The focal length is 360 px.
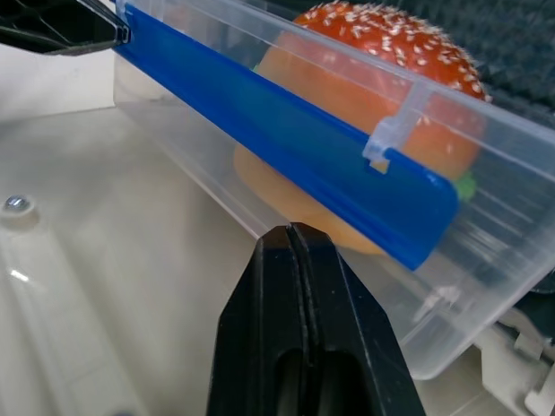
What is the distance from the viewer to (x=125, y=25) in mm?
139

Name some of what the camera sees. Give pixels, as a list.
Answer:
- blue strip [287, 137]

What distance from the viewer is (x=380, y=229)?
9.1 cm

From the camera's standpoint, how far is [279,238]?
8.1 cm

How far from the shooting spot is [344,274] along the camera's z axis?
0.07m

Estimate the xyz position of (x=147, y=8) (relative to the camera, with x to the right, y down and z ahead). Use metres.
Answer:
(-0.052, -0.080, 0.140)

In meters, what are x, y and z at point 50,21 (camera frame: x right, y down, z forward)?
(-0.089, -0.073, 0.136)

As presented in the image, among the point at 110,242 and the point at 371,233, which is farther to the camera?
the point at 110,242

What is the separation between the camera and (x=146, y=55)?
14.1cm

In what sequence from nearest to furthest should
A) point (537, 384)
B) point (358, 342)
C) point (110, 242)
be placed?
point (358, 342), point (537, 384), point (110, 242)

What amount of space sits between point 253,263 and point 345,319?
0.02 meters

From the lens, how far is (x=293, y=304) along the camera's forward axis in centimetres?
6.3

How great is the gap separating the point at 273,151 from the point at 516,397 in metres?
0.15

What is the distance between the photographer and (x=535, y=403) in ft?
0.47

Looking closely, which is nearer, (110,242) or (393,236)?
(393,236)

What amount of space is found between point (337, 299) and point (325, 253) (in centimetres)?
1.3

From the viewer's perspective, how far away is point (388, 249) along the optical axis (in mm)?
90

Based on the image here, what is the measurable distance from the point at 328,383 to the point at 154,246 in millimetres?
195
